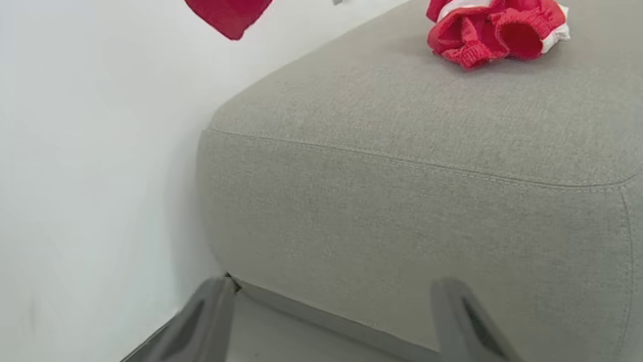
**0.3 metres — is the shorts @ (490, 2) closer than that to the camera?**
No

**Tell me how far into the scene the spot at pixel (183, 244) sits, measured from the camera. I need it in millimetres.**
It's 722 millimetres away.

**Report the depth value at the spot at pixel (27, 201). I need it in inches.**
It's roughly 21.4 inches from the lens.

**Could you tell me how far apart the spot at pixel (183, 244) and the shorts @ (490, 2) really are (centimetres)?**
Looks like 50.0 centimetres.

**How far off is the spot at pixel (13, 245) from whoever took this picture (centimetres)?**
54.0 centimetres.

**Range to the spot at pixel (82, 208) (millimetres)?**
The depth is 594 millimetres.

